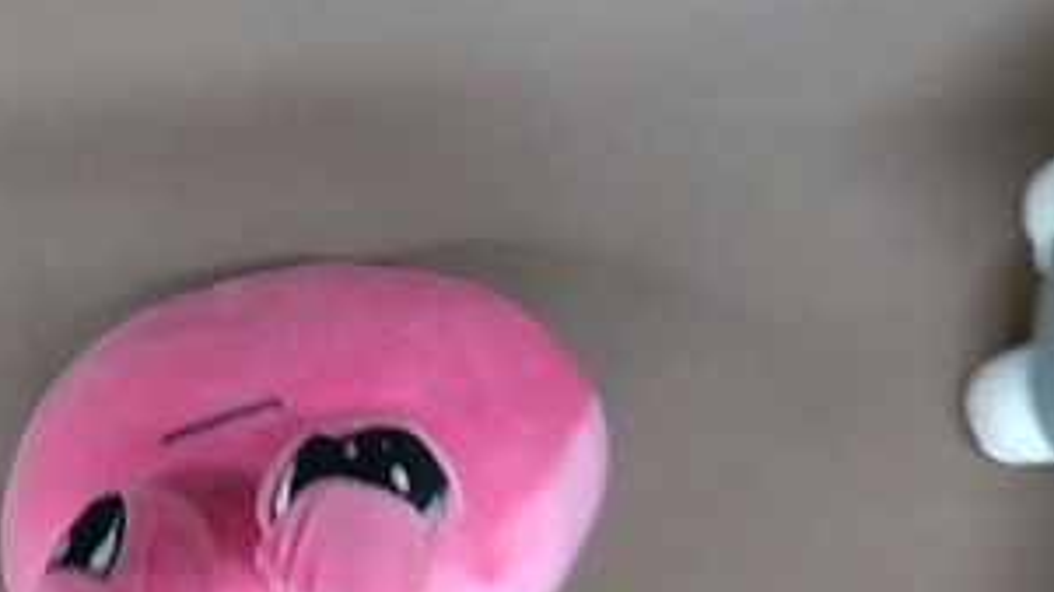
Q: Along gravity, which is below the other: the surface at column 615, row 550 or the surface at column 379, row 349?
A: The surface at column 615, row 550.
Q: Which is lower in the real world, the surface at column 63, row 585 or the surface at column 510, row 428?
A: The surface at column 510, row 428.
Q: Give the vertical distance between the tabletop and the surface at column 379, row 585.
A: 7.3 in.
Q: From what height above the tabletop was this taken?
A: 18.4 in.
